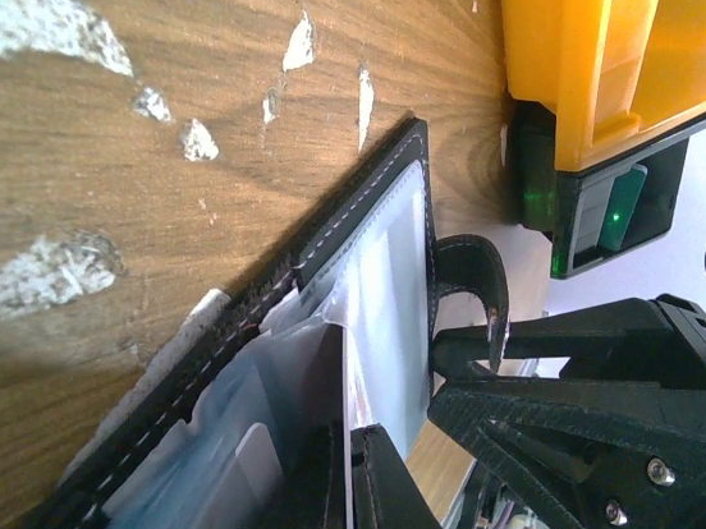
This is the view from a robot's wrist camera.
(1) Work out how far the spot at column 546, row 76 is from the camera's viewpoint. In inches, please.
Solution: Looks like 6.7 in.
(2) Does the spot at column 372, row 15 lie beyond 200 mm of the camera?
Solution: no
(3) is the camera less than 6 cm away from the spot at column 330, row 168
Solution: no
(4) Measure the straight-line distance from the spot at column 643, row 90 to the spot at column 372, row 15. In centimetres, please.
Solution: My estimate is 13.7 cm.
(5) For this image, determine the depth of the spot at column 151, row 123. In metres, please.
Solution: Approximately 0.054 m.
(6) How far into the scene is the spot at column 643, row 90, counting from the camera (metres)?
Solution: Looks like 0.183 m.
